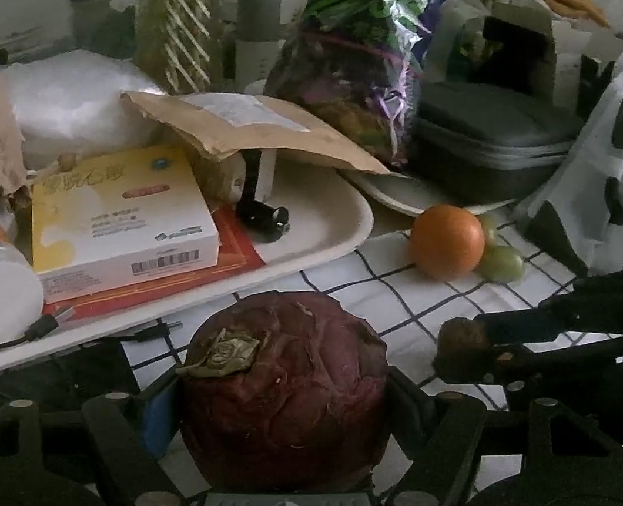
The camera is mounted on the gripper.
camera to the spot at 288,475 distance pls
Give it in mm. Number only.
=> 108
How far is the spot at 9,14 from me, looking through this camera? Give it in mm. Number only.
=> 543
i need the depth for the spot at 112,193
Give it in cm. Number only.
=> 25.2
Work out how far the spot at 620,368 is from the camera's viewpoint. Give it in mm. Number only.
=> 123
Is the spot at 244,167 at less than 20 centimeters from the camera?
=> no
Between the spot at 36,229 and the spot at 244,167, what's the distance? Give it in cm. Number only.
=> 14.7
